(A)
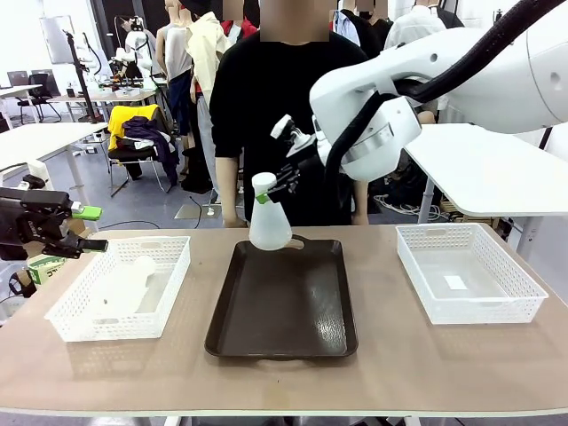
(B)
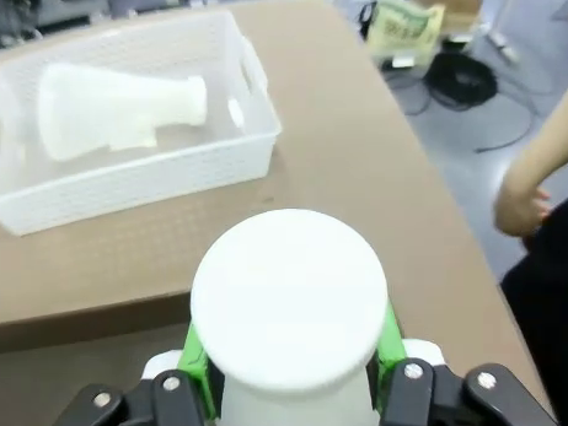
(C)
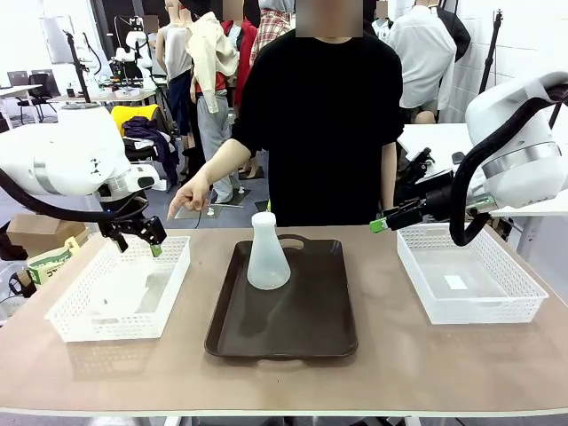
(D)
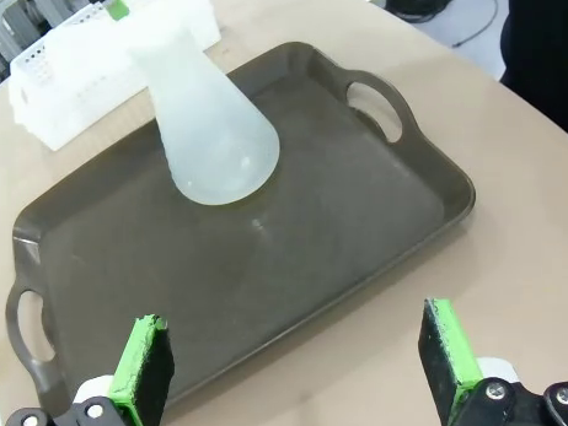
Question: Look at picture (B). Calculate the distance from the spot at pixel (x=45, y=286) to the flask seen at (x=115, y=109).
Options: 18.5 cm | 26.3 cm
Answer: 18.5 cm

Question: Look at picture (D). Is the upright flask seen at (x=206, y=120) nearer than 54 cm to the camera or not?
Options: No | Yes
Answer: Yes

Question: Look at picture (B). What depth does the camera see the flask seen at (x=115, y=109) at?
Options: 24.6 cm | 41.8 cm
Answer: 41.8 cm

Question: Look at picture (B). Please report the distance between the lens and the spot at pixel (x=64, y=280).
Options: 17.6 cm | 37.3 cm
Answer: 37.3 cm

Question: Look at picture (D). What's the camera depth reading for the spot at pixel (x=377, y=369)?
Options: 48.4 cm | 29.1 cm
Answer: 29.1 cm

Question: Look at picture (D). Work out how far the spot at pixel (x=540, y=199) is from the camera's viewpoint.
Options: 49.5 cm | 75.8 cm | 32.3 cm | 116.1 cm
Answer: 32.3 cm

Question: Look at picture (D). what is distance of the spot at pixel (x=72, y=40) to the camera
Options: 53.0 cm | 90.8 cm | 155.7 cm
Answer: 53.0 cm

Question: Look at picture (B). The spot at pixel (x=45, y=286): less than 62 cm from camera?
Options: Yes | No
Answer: Yes

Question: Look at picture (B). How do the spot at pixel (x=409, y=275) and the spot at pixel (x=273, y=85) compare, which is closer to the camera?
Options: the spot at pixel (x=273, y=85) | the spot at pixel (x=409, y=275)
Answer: the spot at pixel (x=409, y=275)

